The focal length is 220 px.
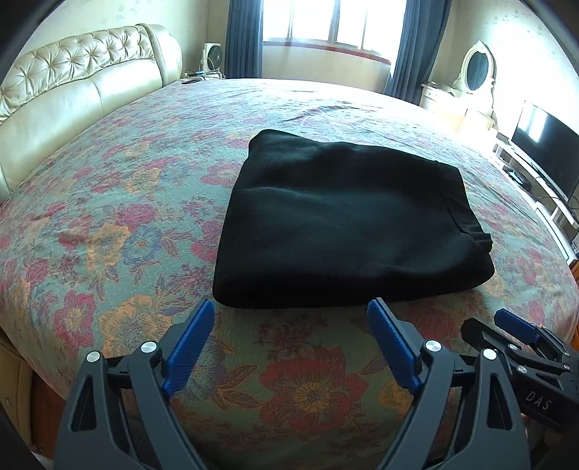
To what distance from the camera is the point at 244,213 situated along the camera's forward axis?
174 mm

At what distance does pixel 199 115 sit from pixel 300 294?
0.634 meters

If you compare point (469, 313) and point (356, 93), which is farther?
point (356, 93)

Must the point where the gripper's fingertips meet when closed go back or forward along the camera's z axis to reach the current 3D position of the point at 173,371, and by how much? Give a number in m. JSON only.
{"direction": "back", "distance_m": 0.067}

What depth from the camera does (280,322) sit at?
166mm

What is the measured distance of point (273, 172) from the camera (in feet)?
0.700

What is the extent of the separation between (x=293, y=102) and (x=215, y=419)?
83.8 cm

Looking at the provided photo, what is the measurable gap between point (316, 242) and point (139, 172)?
0.352 m

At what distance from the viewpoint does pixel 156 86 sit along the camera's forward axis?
3.285 ft

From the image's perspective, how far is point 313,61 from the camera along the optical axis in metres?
2.315

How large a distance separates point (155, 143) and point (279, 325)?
0.478 metres

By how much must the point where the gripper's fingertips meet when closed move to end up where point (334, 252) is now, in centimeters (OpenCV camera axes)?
(2.9, -2.8, 1.6)

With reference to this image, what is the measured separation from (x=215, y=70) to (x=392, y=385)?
3.190 meters

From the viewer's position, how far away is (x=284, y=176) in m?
0.214

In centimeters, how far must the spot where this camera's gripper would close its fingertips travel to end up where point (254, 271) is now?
2.8

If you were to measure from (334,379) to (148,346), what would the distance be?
0.418 ft

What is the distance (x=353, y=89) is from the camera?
124.4cm

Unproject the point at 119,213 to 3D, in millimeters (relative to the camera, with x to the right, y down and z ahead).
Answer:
(-237, -40, 238)

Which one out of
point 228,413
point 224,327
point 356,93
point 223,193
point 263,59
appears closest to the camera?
point 228,413

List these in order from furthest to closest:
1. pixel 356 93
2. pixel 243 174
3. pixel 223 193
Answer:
pixel 356 93, pixel 223 193, pixel 243 174

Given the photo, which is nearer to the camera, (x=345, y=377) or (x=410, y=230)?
(x=345, y=377)

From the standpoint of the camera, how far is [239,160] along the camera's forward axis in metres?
0.341

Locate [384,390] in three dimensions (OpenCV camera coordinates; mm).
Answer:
(72, 114, 132)

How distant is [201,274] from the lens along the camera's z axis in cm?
19.1

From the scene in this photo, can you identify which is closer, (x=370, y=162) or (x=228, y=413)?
(x=228, y=413)

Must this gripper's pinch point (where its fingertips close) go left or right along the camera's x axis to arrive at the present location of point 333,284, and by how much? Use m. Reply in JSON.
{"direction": "right", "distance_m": 0.027}

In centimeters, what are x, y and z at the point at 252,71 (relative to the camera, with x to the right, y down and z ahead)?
(-51.8, -229.5, 230.5)
